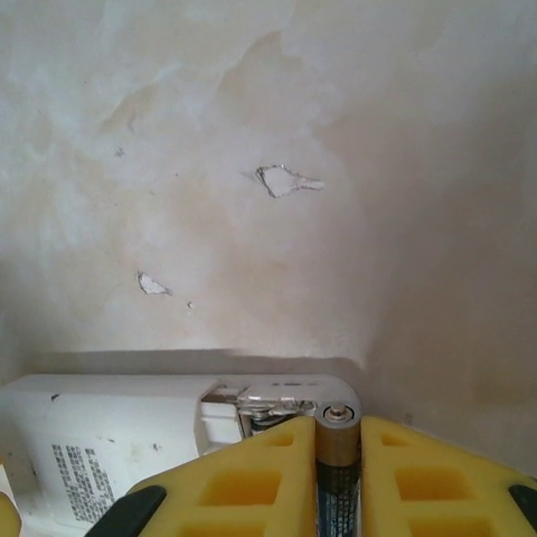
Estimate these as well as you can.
Prompt: How far from the tips of my gripper is the battery at (337, 418)?
Response: 7 millimetres.

